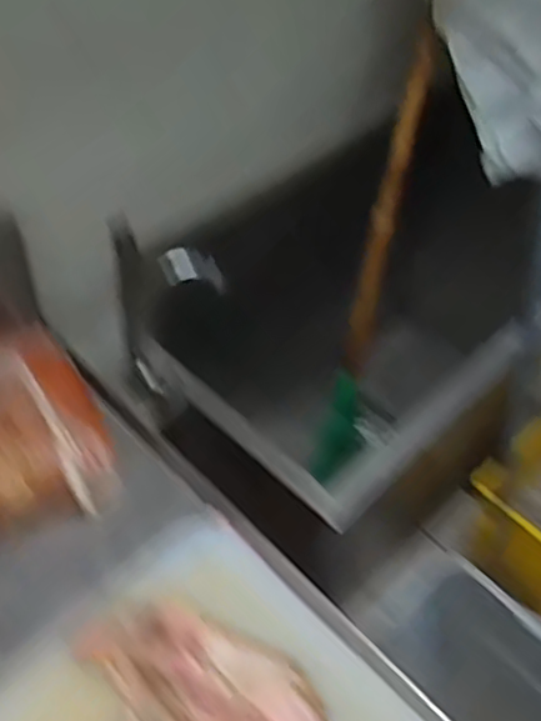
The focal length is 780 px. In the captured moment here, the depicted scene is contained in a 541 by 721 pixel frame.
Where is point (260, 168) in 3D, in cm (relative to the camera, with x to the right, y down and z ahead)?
(-1.7, -32.2, 128.3)

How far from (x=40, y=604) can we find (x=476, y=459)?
0.97 m

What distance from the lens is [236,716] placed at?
1.879 feet

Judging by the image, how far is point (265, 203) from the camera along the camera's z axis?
132.9 cm

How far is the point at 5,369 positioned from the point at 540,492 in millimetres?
1044

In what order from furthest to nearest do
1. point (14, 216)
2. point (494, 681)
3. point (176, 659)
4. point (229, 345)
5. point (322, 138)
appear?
point (229, 345), point (322, 138), point (494, 681), point (14, 216), point (176, 659)

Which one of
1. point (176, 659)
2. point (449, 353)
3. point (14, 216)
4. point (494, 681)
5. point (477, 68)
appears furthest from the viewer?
point (449, 353)

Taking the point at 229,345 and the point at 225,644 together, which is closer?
the point at 225,644

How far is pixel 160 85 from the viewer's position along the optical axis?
1.26 meters

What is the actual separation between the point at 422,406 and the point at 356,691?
0.83 metres

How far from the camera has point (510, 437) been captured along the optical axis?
141.3cm

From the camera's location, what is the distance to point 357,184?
3.963 feet

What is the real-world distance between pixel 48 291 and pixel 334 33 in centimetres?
56.7

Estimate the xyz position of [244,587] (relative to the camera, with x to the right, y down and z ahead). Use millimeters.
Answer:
(-21, 184, 656)

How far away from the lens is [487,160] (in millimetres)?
1010

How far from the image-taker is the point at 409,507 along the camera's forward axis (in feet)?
4.91

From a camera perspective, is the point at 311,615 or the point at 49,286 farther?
the point at 49,286

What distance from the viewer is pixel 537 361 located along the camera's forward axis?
1.30 m

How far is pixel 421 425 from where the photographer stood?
1.40 metres

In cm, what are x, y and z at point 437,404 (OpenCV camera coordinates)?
(29.6, 7.5, 138.3)

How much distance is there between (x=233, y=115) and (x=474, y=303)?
0.50 m

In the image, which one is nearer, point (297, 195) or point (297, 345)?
point (297, 195)

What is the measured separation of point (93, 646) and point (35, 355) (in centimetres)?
27.8
